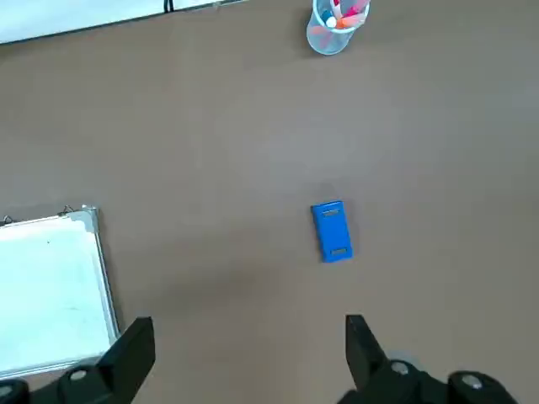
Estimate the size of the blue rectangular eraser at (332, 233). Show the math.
Physical size ~ 10.8 cm
Edges: (326, 203), (339, 260)
Apparent size = sqrt((339 - 326)**2 + (260 - 203)**2) = 58 px
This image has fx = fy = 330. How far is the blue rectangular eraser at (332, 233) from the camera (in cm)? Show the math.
Depth = focal length * physical size / apparent size = 330 * 10.8 / 58 = 61.4 cm
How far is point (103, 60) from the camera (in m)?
0.606
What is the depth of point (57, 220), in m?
0.612
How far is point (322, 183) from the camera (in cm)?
62.2
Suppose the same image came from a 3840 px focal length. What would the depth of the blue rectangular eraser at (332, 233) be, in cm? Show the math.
Depth = focal length * physical size / apparent size = 3840 * 10.8 / 58 = 715.0 cm
